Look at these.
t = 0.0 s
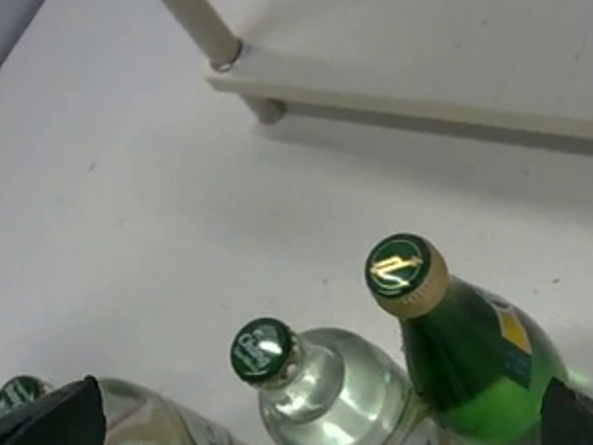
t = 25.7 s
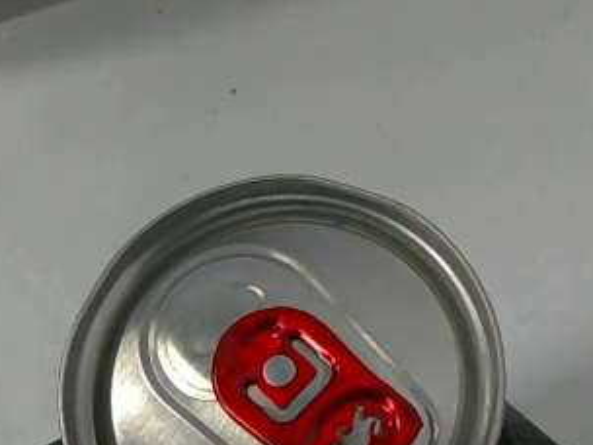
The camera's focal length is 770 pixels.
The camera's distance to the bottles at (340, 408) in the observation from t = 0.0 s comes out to 321 millimetres.
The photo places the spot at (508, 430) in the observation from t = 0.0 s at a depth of 331 millimetres.
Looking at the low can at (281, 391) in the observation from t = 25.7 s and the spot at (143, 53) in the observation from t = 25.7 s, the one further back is the spot at (143, 53) in the observation from t = 25.7 s.
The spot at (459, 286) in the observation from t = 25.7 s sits 92 millimetres from the camera.
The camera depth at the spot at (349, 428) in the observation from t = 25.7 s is 84 millimetres.
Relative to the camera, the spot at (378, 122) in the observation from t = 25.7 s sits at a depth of 332 millimetres.
